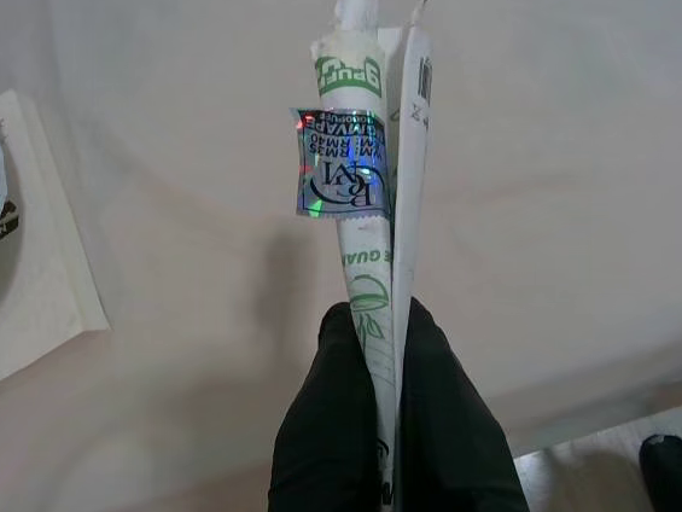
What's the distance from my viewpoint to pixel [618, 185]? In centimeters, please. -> 25.3
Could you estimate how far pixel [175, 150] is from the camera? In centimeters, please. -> 30.4
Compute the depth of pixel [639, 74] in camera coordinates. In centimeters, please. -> 27.0
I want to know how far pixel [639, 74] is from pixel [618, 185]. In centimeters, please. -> 7.1
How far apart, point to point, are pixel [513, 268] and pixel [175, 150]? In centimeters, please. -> 21.2
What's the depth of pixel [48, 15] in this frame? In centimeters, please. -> 37.0
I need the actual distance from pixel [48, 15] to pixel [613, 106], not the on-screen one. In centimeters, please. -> 40.5
